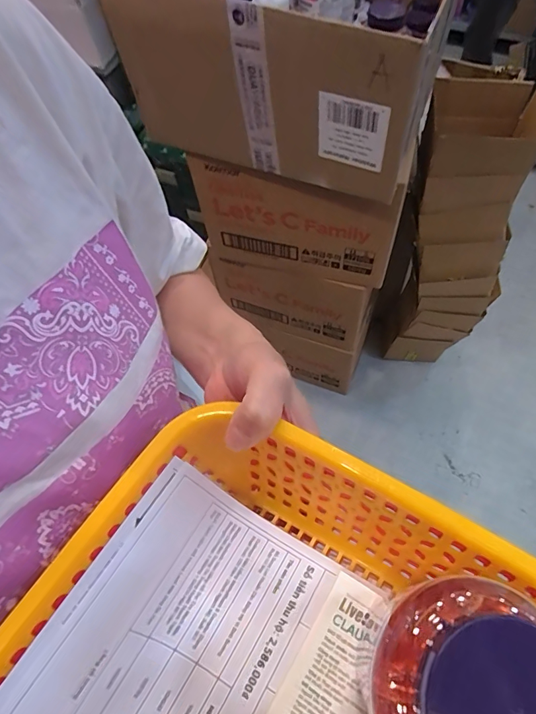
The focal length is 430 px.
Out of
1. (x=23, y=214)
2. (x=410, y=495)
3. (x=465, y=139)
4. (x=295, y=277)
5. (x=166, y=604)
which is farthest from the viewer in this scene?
(x=295, y=277)

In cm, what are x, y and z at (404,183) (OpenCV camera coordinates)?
(24.1, -29.6, 71.3)

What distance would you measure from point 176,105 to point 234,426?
0.65 metres

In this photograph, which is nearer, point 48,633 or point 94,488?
point 48,633

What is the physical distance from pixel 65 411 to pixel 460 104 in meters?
0.97

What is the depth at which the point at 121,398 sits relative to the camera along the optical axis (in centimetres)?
24.3

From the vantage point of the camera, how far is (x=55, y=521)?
0.791 feet

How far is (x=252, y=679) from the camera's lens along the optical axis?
22.4 centimetres

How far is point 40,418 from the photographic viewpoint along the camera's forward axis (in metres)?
0.22

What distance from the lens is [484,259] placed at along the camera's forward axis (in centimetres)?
99.7

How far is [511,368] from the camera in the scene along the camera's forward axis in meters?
1.43

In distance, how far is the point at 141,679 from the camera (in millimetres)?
222

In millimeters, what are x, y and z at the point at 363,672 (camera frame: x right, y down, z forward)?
(49, 157, 203)

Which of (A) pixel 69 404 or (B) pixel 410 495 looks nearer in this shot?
(B) pixel 410 495

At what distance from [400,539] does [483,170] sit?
33.33 inches

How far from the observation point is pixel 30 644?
0.19m

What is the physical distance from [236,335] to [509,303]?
1686 millimetres

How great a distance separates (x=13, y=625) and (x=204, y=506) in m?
0.09

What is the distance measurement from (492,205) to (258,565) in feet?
3.06

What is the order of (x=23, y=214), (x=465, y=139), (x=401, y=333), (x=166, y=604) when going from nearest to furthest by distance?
(x=23, y=214) → (x=166, y=604) → (x=465, y=139) → (x=401, y=333)

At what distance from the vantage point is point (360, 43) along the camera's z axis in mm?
495

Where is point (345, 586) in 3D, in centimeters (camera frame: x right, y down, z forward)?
(4.4, 12.4, 22.4)

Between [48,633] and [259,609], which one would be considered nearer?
[48,633]
